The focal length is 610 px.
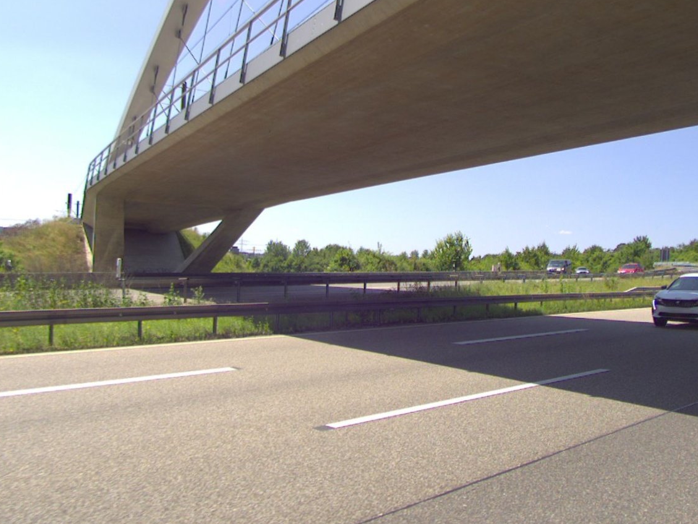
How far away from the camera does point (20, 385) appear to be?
8054 mm

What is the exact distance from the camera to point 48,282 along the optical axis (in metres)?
15.8

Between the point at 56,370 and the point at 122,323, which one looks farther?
the point at 122,323

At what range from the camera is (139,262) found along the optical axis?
5164cm

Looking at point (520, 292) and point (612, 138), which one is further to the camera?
point (520, 292)

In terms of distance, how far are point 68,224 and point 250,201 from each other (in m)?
22.7

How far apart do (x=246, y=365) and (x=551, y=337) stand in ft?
27.1

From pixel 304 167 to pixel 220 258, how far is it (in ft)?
73.0

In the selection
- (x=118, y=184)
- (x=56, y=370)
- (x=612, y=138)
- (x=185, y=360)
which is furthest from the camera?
(x=118, y=184)

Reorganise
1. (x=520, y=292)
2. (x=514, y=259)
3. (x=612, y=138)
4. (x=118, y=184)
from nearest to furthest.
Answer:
(x=612, y=138)
(x=520, y=292)
(x=118, y=184)
(x=514, y=259)

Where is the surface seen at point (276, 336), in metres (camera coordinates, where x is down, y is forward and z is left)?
(1.74, 14.89, 1.77)

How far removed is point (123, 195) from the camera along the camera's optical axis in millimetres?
35613

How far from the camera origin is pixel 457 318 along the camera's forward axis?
69.1ft

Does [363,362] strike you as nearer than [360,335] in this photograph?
Yes

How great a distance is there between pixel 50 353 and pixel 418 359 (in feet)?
22.7

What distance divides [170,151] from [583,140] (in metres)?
14.3

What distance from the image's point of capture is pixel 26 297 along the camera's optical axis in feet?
50.4

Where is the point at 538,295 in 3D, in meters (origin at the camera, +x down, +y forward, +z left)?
(1.32, 25.42, -7.71)

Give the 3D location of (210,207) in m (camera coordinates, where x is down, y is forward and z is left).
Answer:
(-3.68, 42.72, 9.74)

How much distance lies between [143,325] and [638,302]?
2502cm

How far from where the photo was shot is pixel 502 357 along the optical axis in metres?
11.1

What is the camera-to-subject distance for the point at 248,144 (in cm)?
2150

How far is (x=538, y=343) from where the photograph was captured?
13671 millimetres
